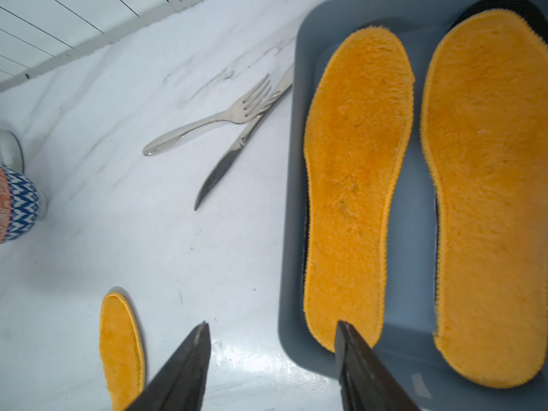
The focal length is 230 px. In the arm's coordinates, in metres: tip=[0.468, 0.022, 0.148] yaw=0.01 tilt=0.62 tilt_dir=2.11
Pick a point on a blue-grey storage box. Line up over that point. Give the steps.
Blue-grey storage box: pixel (406, 356)
Where the gripper would land: (316, 278)
Error right in the image ≈ 0.068 m
Error up in the image ≈ -0.055 m
Image right, in the arm's axes = (cos(yaw), sin(yaw)) = (cos(0.01), sin(0.01)) = (1.000, 0.010)
Image up, in the arm's axes = (-sin(yaw), cos(yaw)) = (-0.010, 1.000)
Move = error right × image right + error up × image up = 0.068 × (1.000, 0.010) + (-0.055) × (-0.010, 1.000) = (0.069, -0.054) m
Target = tip + move = (0.468, 0.022) + (0.069, -0.054) = (0.537, -0.032) m
Length of the move = √(0.069² + (-0.054)²) = 0.088 m
Lined up to begin with (within 0.02 m)? 0.088 ≥ 0.02, so no
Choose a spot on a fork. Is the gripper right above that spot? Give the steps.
Fork: pixel (244, 109)
Where the gripper would land: (316, 278)
Error right in the image ≈ -0.081 m
Error up in the image ≈ 0.157 m
Image right, in the arm's axes = (cos(yaw), sin(yaw)) = (cos(0.01), sin(0.01)) = (1.000, 0.010)
Image up, in the arm's axes = (-sin(yaw), cos(yaw)) = (-0.010, 1.000)
Move = error right × image right + error up × image up = -0.081 × (1.000, 0.010) + 0.157 × (-0.010, 1.000) = (-0.083, 0.156) m
Target = tip + move = (0.468, 0.022) + (-0.083, 0.156) = (0.385, 0.178) m
Length of the move = √((-0.083)² + 0.156²) = 0.177 m
Lined up (within 0.02 m)? 0.177 ≥ 0.02, so no
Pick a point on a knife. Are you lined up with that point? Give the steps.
Knife: pixel (224, 164)
Where the gripper would land: (316, 278)
Error right in the image ≈ -0.107 m
Error up in the image ≈ 0.102 m
Image right, in the arm's axes = (cos(yaw), sin(yaw)) = (cos(0.01), sin(0.01)) = (1.000, 0.010)
Image up, in the arm's axes = (-sin(yaw), cos(yaw)) = (-0.010, 1.000)
Move = error right × image right + error up × image up = -0.107 × (1.000, 0.010) + 0.102 × (-0.010, 1.000) = (-0.108, 0.101) m
Target = tip + move = (0.468, 0.022) + (-0.108, 0.101) = (0.360, 0.123) m
Length of the move = √((-0.108)² + 0.101²) = 0.148 m
Lined up (within 0.02 m)? 0.148 ≥ 0.02, so no
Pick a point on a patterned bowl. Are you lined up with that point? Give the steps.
Patterned bowl: pixel (7, 199)
Where the gripper would land: (316, 278)
Error right in the image ≈ -0.428 m
Error up in the image ≈ 0.070 m
Image right, in the arm's axes = (cos(yaw), sin(yaw)) = (cos(0.01), sin(0.01)) = (1.000, 0.010)
Image up, in the arm's axes = (-sin(yaw), cos(yaw)) = (-0.010, 1.000)
Move = error right × image right + error up × image up = -0.428 × (1.000, 0.010) + 0.070 × (-0.010, 1.000) = (-0.429, 0.066) m
Target = tip + move = (0.468, 0.022) + (-0.429, 0.066) = (0.039, 0.088) m
Length of the move = √((-0.429)² + 0.066²) = 0.434 m
Lined up (within 0.02 m)? 0.434 ≥ 0.02, so no
